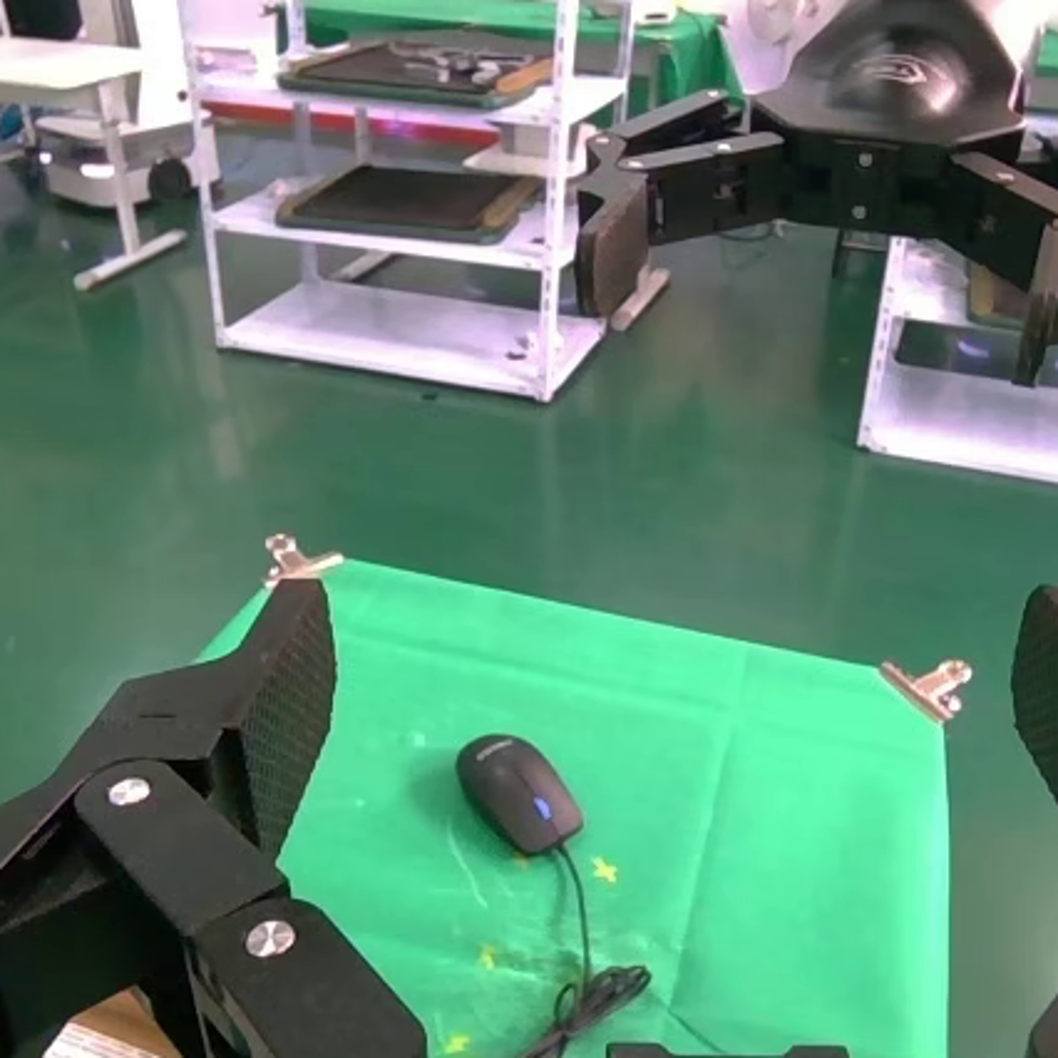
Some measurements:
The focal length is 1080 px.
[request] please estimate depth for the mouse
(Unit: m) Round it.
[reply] About 0.71 m
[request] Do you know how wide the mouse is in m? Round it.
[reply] About 0.06 m
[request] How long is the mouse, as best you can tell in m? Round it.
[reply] About 0.09 m
